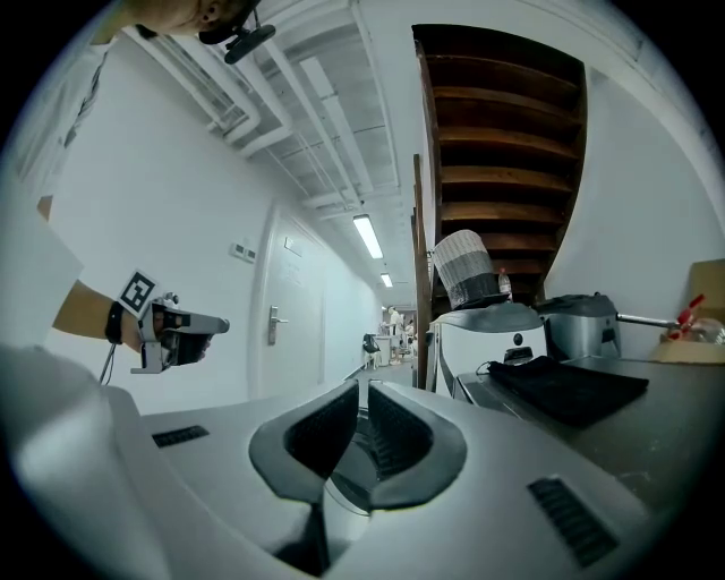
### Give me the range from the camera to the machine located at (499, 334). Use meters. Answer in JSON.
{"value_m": 0.60}

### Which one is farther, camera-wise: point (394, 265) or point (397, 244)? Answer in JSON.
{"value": "point (394, 265)"}

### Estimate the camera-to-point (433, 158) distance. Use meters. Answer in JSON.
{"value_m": 0.88}

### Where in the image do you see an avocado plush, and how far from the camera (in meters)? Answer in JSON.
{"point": null, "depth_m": null}

